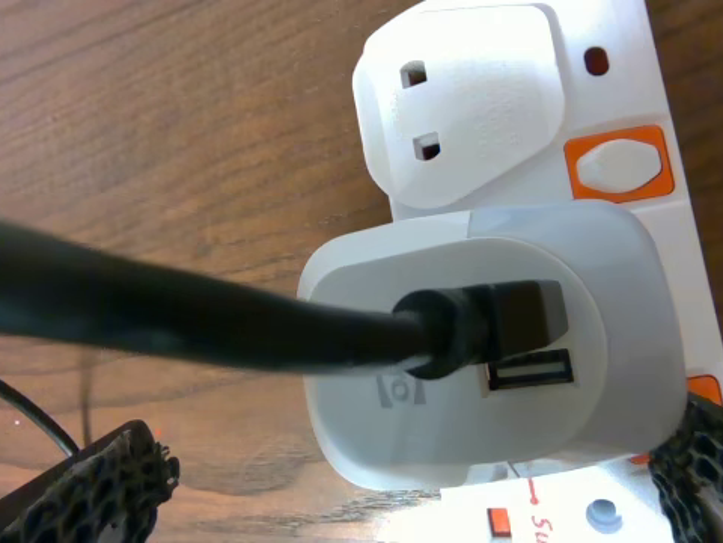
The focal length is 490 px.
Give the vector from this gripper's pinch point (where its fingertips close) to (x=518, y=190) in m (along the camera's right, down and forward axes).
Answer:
(0.030, -0.052, 0.012)

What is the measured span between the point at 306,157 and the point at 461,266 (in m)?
0.09

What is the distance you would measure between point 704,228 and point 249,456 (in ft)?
0.50

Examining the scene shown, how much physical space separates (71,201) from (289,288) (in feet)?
0.37

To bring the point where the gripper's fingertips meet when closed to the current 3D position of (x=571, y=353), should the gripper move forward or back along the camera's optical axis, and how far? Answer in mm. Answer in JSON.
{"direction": "back", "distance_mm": 21}

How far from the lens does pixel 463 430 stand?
0.08 metres

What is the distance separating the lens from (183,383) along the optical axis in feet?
0.60

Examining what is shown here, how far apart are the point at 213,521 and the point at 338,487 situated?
0.178 feet

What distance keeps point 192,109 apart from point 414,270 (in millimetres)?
133

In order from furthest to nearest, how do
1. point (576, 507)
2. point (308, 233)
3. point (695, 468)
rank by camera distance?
point (308, 233) > point (576, 507) > point (695, 468)

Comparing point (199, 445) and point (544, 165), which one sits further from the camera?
point (199, 445)

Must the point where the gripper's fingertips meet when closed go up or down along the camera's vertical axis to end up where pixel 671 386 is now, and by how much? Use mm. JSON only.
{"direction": "up", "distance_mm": 17}

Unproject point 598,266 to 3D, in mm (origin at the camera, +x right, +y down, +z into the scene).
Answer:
(37, -1, 75)

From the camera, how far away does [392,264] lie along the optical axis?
0.283ft

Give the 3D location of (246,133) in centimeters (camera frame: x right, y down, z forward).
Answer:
(-3.9, -4.8, 17.0)

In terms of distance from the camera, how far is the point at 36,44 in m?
0.22

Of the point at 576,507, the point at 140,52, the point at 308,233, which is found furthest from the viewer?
the point at 140,52

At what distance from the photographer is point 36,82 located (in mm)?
216

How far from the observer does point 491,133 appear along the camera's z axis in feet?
0.35

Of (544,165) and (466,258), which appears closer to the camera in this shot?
(466,258)

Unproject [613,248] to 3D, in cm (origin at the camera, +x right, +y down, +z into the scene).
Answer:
(4.0, -0.4, 7.6)

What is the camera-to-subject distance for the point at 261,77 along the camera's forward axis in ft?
0.55

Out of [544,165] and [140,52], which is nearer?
[544,165]

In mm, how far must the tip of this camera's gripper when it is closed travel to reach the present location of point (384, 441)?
9

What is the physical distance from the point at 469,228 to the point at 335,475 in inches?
4.19

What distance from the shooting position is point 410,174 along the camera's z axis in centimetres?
11.6

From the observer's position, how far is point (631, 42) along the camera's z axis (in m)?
0.10
